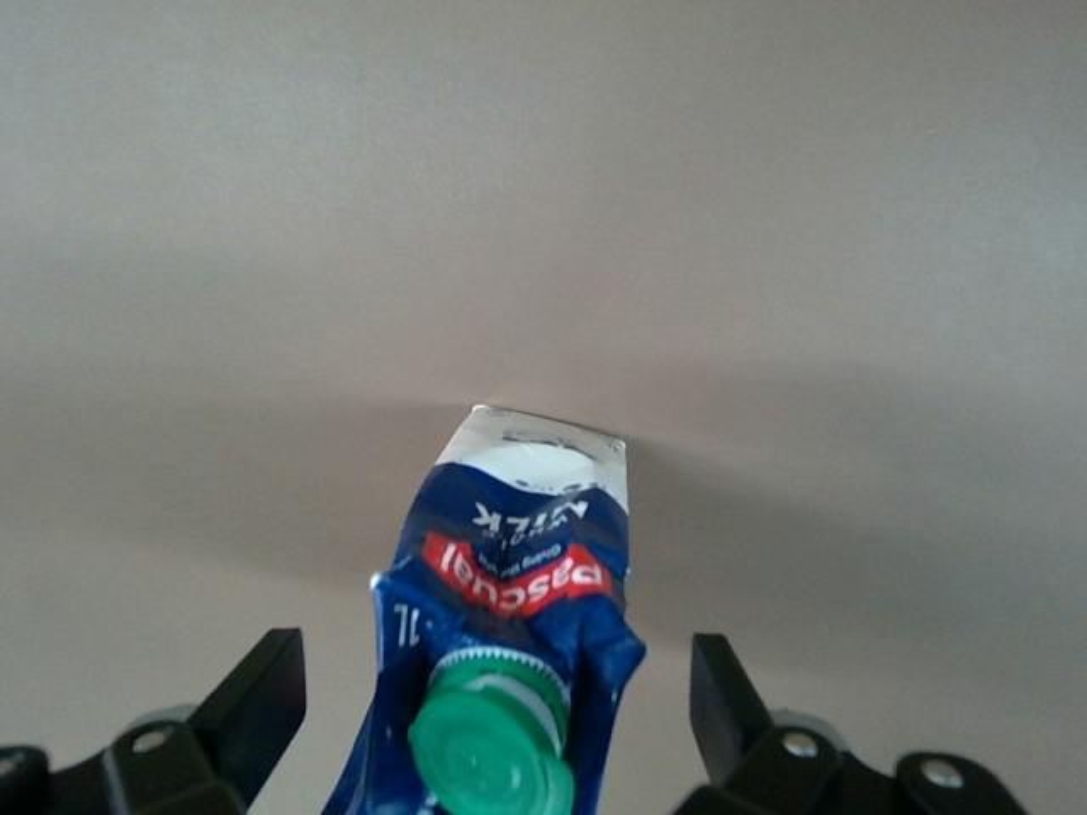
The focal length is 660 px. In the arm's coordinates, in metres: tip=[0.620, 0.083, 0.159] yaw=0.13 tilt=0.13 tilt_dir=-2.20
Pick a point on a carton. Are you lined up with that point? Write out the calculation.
Carton: at (510, 596)
Where the gripper would land: (504, 649)
Error right in the picture ≈ 0.001 m
Error up in the picture ≈ 0.012 m
Picture right, in the arm's axes = (cos(yaw), sin(yaw)) = (cos(0.13), sin(0.13)) = (0.992, 0.130)
Picture up, in the arm's axes = (-sin(yaw), cos(yaw)) = (-0.130, 0.992)
Move = error right × picture right + error up × picture up = 0.001 × (0.992, 0.130) + 0.012 × (-0.130, 0.992) = (-0.001, 0.012) m
Target = tip + move = (0.620, 0.083) + (-0.001, 0.012) = (0.619, 0.095) m
Length of the move = √((-0.001)² + 0.012²) = 0.012 m
Lined up (within 0.02 m)? 0.012 < 0.02, so yes
